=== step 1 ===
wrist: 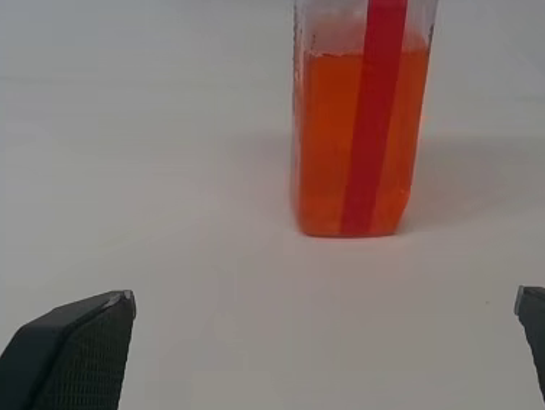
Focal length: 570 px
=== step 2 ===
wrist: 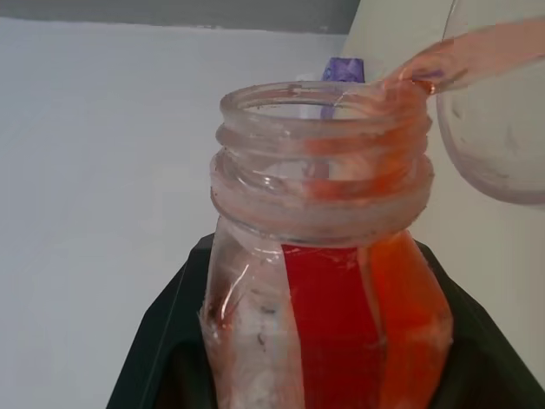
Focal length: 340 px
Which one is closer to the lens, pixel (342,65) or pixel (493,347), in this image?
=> pixel (493,347)
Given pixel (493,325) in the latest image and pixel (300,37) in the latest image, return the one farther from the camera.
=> pixel (300,37) in the latest image
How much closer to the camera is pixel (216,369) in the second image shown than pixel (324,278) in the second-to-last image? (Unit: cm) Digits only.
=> 12.4
